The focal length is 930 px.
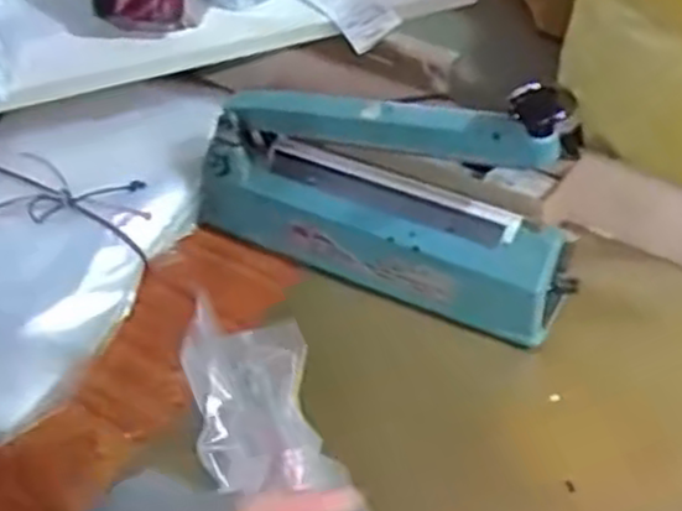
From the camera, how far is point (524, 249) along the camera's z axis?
2.233 ft

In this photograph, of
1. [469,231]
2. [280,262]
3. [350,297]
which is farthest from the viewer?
[350,297]

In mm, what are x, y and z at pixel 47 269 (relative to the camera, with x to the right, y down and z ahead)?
(-226, 10, 705)

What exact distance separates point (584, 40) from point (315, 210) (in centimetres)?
25.6

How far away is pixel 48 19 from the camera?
800mm

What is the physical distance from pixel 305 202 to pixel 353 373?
14.48 inches

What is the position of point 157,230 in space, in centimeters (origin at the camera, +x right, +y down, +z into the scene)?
(-15.1, -2.0, 76.0)

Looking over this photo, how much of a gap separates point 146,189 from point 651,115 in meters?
0.400

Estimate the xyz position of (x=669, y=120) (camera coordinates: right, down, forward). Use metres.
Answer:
(0.247, -0.102, 0.720)

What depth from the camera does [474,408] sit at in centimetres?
104.9

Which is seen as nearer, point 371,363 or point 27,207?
point 27,207

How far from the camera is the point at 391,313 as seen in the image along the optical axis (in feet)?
3.218

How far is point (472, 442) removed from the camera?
1.091m

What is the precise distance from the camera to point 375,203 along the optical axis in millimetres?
714

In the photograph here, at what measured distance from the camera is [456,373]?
102.0 centimetres

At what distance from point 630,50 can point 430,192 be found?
18.0cm

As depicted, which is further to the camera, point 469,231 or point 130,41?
point 130,41

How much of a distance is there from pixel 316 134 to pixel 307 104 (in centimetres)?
2.6

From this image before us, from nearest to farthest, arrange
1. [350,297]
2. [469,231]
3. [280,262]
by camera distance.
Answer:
[469,231] < [280,262] < [350,297]

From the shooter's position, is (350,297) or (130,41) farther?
(350,297)

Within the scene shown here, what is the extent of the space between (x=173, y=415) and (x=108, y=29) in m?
0.337

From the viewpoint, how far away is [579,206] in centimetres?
76.2

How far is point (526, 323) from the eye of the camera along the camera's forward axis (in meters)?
0.687
